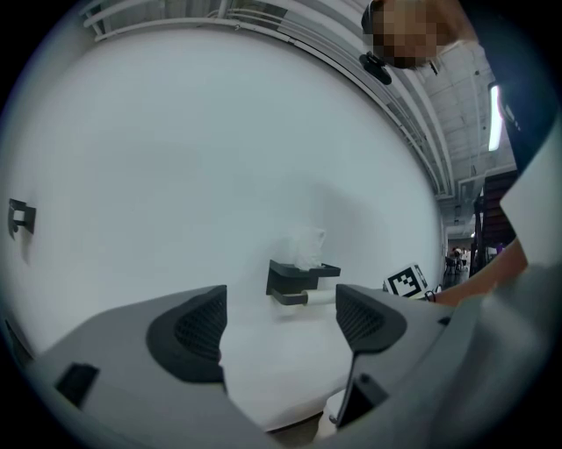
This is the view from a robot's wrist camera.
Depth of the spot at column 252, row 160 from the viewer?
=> 13.3 inches
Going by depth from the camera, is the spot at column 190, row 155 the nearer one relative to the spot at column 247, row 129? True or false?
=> true
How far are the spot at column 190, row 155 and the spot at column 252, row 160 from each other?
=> 6.4 inches
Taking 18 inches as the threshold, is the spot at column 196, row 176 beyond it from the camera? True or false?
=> false
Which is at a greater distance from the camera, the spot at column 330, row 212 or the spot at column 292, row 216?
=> the spot at column 330, row 212
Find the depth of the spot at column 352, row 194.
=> 19.2 inches
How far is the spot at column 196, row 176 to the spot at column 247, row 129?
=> 8.1 inches
